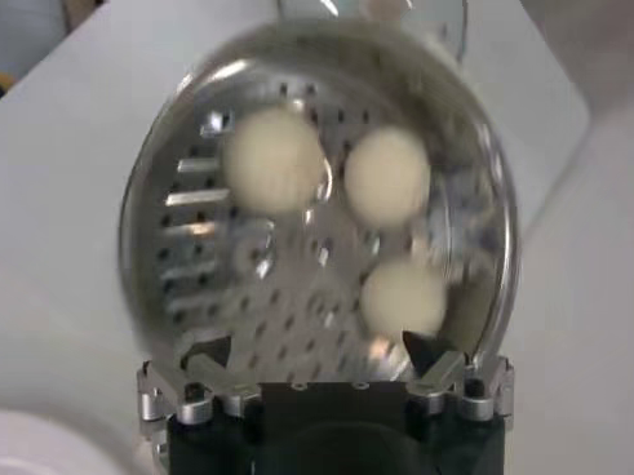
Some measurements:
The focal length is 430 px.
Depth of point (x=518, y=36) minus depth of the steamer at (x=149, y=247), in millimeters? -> 368
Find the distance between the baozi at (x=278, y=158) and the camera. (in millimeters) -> 291
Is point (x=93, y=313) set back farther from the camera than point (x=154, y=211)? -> yes
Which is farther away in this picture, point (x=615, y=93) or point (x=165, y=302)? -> point (x=615, y=93)
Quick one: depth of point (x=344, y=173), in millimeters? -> 353
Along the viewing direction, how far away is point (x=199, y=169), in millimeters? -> 308
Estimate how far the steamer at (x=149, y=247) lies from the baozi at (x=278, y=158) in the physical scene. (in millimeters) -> 109
